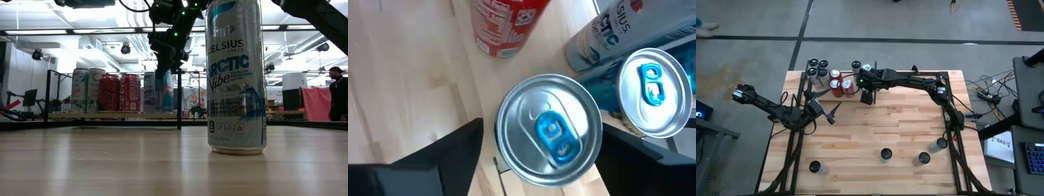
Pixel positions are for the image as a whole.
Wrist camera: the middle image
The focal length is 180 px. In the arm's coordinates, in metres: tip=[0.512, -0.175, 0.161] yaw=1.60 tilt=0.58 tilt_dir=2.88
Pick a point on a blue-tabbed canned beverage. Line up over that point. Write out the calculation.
Blue-tabbed canned beverage: pixel (549, 130)
Spot straight below the gripper: (537, 126)
Gap right in the picture ≈ -0.003 m
Gap up in the picture ≈ -0.003 m
Picture right, in the arm's axes = (cos(yaw), sin(yaw)) = (cos(1.60), sin(1.60)) = (-0.029, 1.000)
Picture up, in the arm's axes = (-sin(yaw), cos(yaw)) = (-1.000, -0.029)
Move = gap right × picture right + gap up × picture up = -0.003 × (-0.029, 1.000) + (-0.003) × (-1.000, -0.029) = (0.003, -0.003) m
Target = tip + move = (0.512, -0.175) + (0.003, -0.003) = (0.515, -0.178) m
Length of the move = √(0.003² + (-0.003)²) = 0.004 m
Lined up before moving (within 0.02 m)? 0.004 < 0.02, so yes
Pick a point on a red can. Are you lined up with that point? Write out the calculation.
Red can: pixel (503, 24)
Spot straight below the gripper: (537, 126)
Gap right in the picture ≈ -0.021 m
Gap up in the picture ≈ 0.080 m
Picture right, in the arm's axes = (cos(yaw), sin(yaw)) = (cos(1.60), sin(1.60)) = (-0.029, 1.000)
Picture up, in the arm's axes = (-sin(yaw), cos(yaw)) = (-1.000, -0.029)
Move = gap right × picture right + gap up × picture up = -0.021 × (-0.029, 1.000) + 0.080 × (-1.000, -0.029) = (-0.079, -0.023) m
Target = tip + move = (0.512, -0.175) + (-0.079, -0.023) = (0.433, -0.198) m
Length of the move = √((-0.079)² + (-0.023)²) = 0.082 m
Lined up (within 0.02 m)? 0.082 ≥ 0.02, so no
